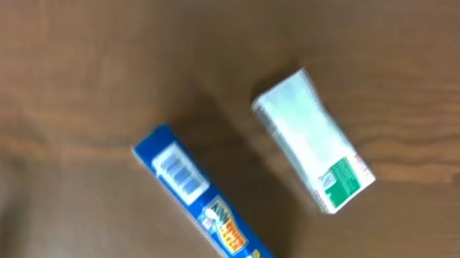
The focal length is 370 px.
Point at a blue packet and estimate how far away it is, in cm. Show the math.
Location: (160, 151)
Edge pixels: (221, 252), (249, 229)
Apparent span = sqrt((249 - 221)^2 + (252 - 229)^2) = 36 px
True span: about 2.2 cm
Depth = focal length * true span / apparent span = 370 * 2.2 / 36 = 22.6 cm
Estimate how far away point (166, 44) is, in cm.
33.3
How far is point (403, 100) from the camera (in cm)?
37.2
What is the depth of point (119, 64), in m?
0.324
